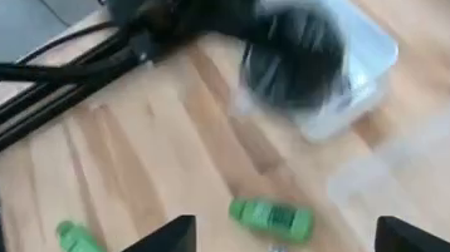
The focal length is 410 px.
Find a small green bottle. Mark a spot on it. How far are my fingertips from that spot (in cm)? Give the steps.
Where the fingertips would meet: pixel (286, 232), depth ~ 10.9 cm
Small green bottle: pixel (274, 217), depth ~ 46.5 cm
Ahead = object depth - fingertip depth = 46.5 - 10.9 = 35.6 cm
Right of the fingertips ~ 2.1 cm
Down from the fingertips ~ 4.4 cm
Total distance = sqrt(ahead**2 + right**2 + down**2) = sqrt(35.6**2 + 2.1**2 + 4.4**2) = 35.9 cm
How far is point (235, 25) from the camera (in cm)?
31.1
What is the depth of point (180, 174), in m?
0.555
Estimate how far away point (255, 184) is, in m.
0.518
